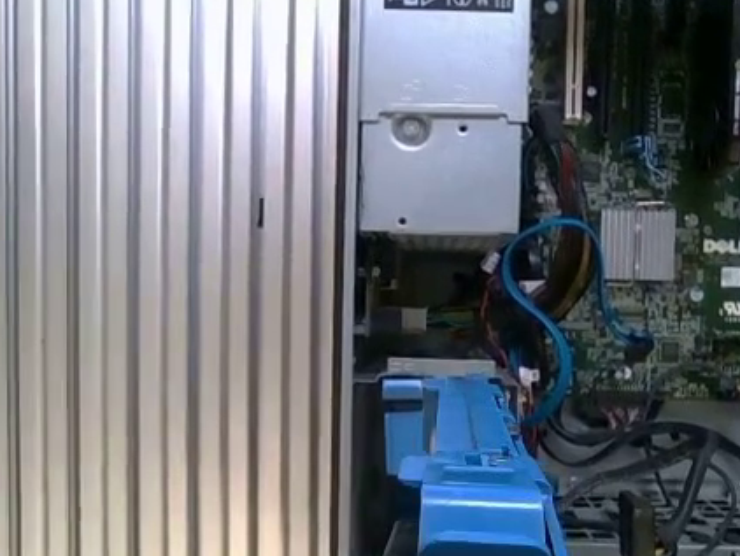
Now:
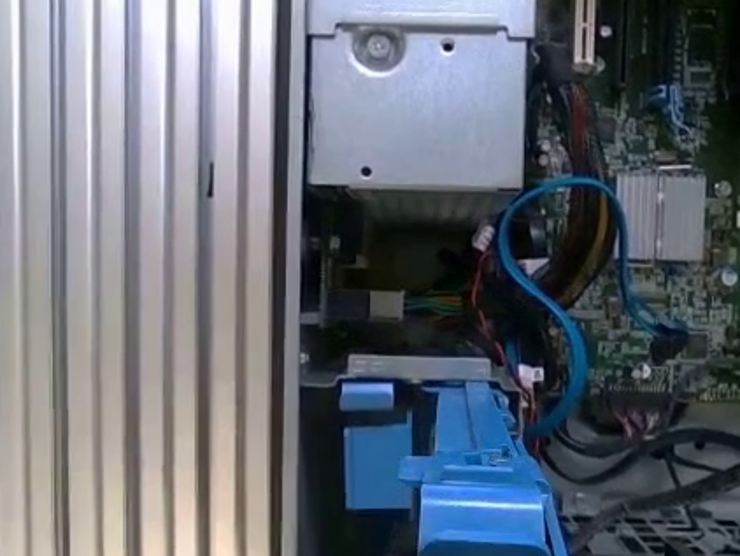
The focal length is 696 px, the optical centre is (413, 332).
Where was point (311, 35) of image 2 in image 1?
[362, 121]
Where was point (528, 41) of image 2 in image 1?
[523, 124]
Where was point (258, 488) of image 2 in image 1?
[300, 472]
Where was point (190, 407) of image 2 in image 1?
[243, 403]
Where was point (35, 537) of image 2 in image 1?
[111, 513]
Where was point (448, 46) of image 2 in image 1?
[462, 128]
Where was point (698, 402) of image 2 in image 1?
[672, 399]
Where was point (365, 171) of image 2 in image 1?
[402, 220]
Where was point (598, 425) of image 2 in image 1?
[588, 419]
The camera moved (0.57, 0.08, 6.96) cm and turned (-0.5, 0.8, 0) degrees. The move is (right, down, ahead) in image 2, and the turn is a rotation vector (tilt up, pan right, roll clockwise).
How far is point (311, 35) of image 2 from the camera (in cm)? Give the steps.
Same point in image 1: (362, 121)
Lens distortion: small
With the camera's turn undone = (362, 121) rotated by (0.5, -0.8, 0) degrees = (352, 114)
Shift in y = 114 − 35 = 79 px
Pixels from centre = 114 − 332 = -218 px
Depth = (focal length × move down − pixels from centre × move ahead) ÷ shift = (696 × 0.08 − (-218) × 6.96) ÷ 79 = (55.68 − (-1517.28)) ÷ 79 = 1572.96 ÷ 79 = 19.9 cm
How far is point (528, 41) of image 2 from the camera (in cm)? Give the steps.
Same point in image 1: (523, 124)
Lens distortion: small
With the camera's turn undone = (523, 124) rotated by (0.5, -0.8, 0) degrees = (513, 118)
Shift in y = 118 − 41 = 77 px
Pixels from centre = 118 − 332 = -214 px
Depth = (focal length × move down − pixels from centre × move ahead) ÷ shift = (696 × 0.08 − (-214) × 6.96) ÷ 77 = (55.68 − (-1489.44)) ÷ 77 = 1545.12 ÷ 77 = 20.1 cm
